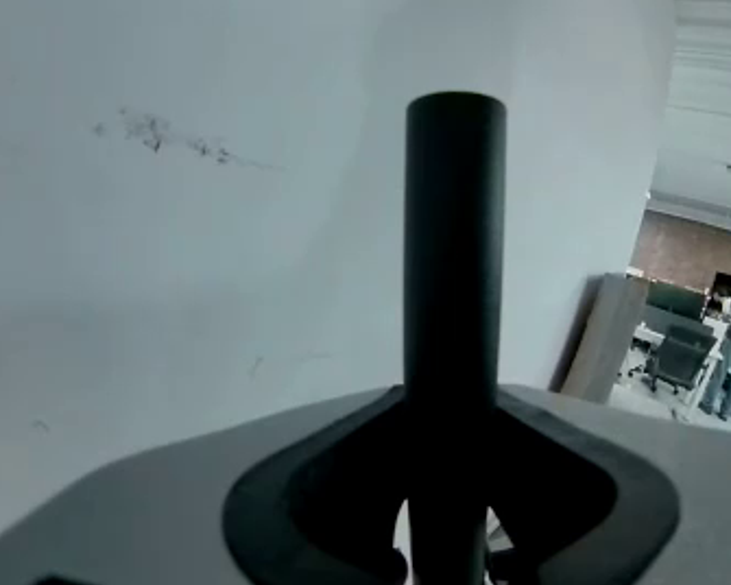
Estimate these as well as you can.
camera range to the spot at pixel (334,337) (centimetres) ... 31.8
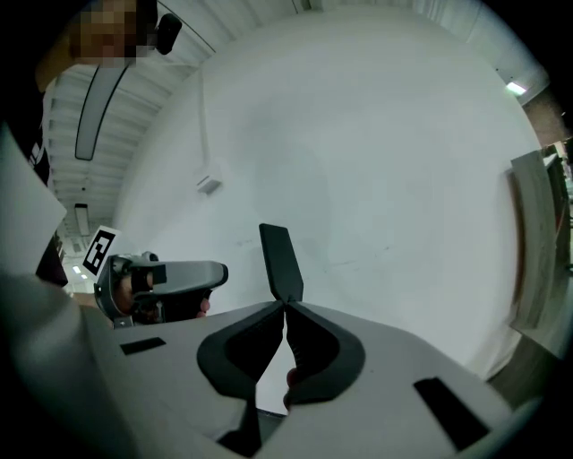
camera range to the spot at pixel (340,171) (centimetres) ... 32.9
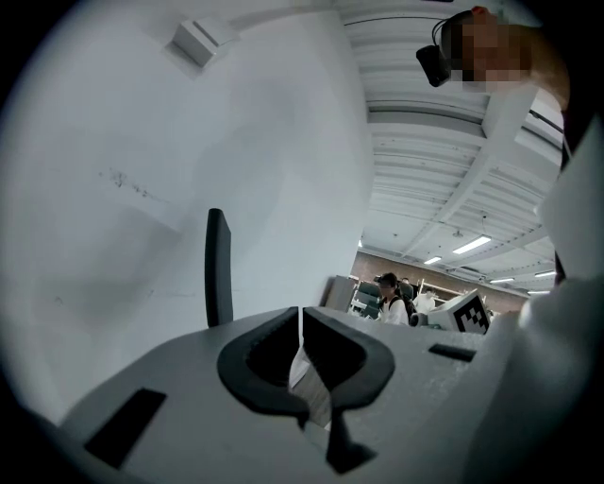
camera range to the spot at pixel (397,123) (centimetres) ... 96.2
